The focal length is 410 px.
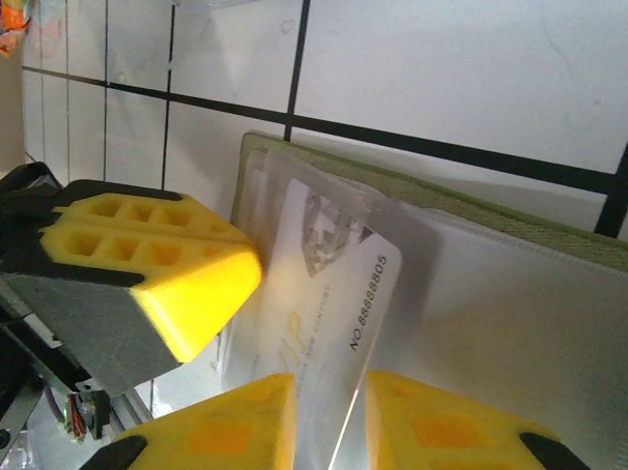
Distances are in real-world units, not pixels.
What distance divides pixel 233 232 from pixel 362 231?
0.051 m

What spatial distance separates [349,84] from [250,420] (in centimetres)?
9.5

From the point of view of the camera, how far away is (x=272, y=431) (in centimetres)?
6.4

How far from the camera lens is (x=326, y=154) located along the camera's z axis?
5.08 inches

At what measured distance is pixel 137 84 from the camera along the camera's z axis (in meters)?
0.238

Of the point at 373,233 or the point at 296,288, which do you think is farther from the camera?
the point at 296,288

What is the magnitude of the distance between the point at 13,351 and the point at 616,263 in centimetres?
16.5

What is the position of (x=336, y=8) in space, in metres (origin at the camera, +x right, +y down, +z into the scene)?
(0.007, -0.068, 0.123)

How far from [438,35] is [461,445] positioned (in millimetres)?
90

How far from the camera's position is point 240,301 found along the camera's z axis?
0.446ft

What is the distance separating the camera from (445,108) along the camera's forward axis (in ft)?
0.326

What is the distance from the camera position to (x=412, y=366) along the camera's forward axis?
0.103 meters

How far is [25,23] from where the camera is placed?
420 millimetres

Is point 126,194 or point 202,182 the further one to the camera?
point 202,182

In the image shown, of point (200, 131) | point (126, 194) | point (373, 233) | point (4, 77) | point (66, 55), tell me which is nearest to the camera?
point (373, 233)

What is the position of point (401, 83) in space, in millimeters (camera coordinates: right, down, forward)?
(23, -40, 108)

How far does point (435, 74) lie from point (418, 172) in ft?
0.080

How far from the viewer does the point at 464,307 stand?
9.2cm

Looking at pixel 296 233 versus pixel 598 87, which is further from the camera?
pixel 296 233

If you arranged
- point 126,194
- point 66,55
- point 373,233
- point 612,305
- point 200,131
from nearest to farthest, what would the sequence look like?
point 612,305
point 373,233
point 126,194
point 200,131
point 66,55

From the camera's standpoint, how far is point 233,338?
0.538 feet

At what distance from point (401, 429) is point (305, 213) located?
71mm

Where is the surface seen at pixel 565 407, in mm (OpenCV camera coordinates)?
(49, 33, 77)
